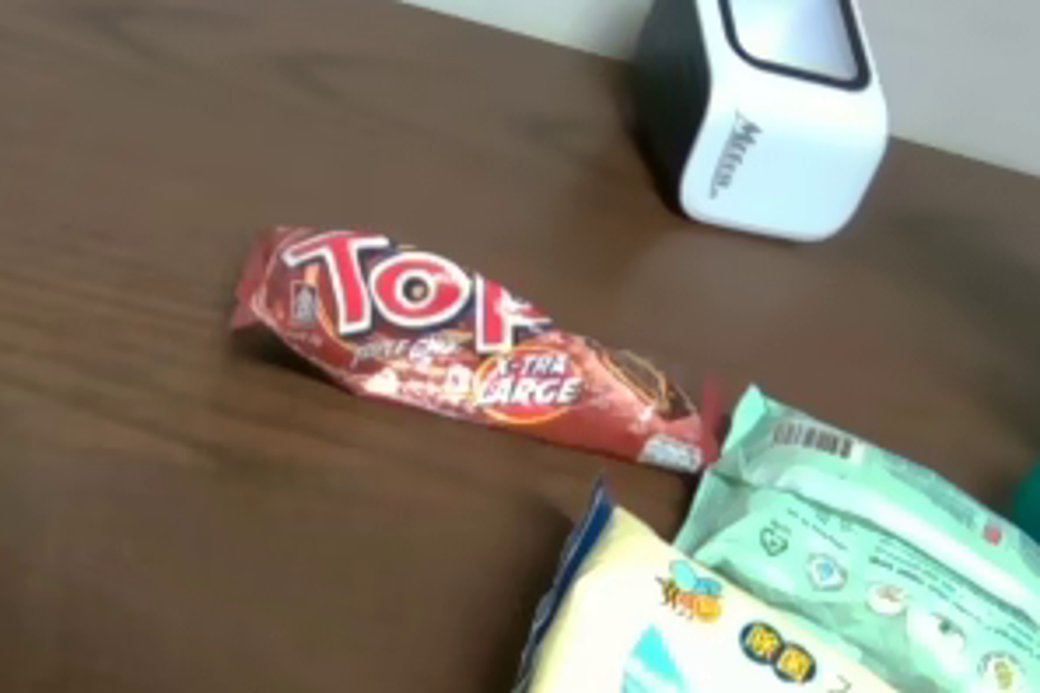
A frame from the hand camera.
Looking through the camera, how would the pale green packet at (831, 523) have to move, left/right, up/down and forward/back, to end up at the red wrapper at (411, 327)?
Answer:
12.1 cm left, 5.7 cm up and 0.6 cm forward
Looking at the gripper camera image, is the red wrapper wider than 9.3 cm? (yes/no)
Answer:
no
